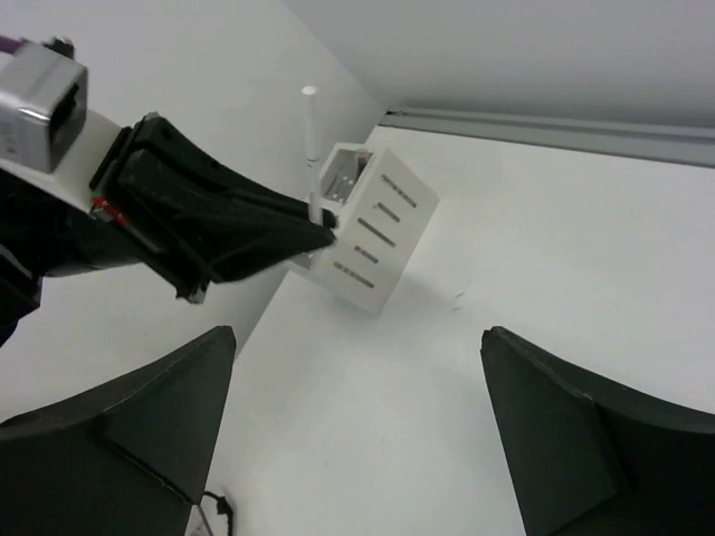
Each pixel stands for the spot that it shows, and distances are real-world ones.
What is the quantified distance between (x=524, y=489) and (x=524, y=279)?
404mm

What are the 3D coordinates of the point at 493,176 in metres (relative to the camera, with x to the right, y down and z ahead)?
(0.168, -0.127, 0.579)

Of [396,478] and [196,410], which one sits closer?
[196,410]

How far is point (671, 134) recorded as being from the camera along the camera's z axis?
18.21 inches

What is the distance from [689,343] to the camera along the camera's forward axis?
366mm

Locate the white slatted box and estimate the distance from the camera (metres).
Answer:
[374,240], 0.567 metres

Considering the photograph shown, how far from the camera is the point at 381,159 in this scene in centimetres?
53.8

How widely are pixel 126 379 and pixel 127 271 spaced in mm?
711

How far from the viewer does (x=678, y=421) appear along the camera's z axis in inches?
2.69

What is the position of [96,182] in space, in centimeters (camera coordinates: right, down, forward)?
(-14.2, -4.8, 23.0)

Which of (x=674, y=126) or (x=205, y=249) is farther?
(x=674, y=126)

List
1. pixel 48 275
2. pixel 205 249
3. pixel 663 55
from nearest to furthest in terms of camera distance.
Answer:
pixel 205 249 < pixel 48 275 < pixel 663 55

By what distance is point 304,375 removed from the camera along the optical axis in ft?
2.15

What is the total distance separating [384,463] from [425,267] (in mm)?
251

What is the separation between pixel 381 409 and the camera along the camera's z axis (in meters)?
0.54

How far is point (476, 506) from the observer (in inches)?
16.64

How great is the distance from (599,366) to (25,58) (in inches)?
18.08

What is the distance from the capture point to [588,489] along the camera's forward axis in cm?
8.1
